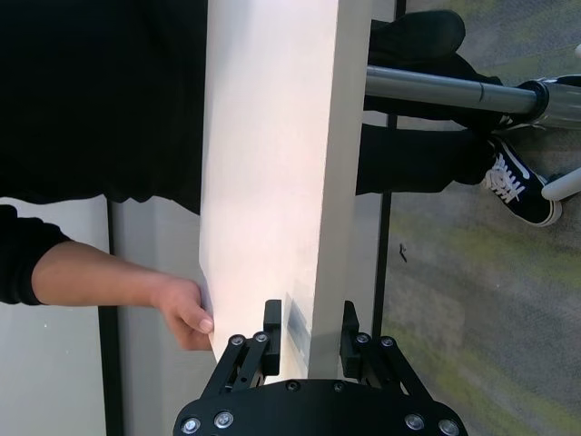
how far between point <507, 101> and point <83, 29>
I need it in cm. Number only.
50.1
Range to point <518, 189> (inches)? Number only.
32.8
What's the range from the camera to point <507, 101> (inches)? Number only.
16.1
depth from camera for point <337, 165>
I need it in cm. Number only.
14.4
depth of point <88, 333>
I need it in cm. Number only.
108.9
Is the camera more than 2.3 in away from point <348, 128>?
Yes.
